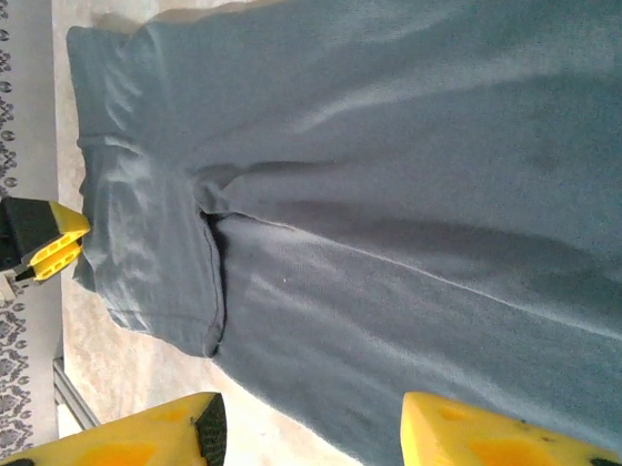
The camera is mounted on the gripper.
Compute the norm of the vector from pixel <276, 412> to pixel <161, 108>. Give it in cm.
About 24.1 cm.
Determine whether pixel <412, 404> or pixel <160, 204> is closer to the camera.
I'd say pixel <412, 404>.
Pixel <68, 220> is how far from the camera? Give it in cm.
39.3 cm or so.
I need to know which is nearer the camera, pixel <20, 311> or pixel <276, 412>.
pixel <276, 412>
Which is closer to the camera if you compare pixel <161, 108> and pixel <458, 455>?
Pixel <458, 455> is closer to the camera.
